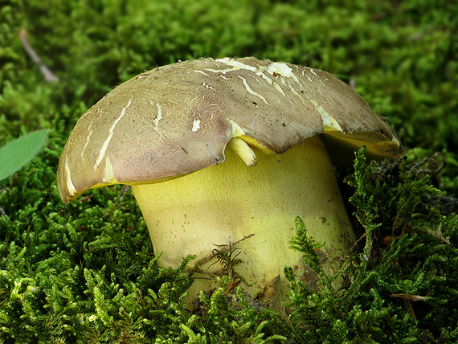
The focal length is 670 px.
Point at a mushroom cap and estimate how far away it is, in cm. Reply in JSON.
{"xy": [211, 117], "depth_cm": 17.3}
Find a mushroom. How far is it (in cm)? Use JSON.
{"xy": [231, 161], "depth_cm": 19.0}
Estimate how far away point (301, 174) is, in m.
0.197
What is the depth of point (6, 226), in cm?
23.2
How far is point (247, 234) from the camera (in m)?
0.190
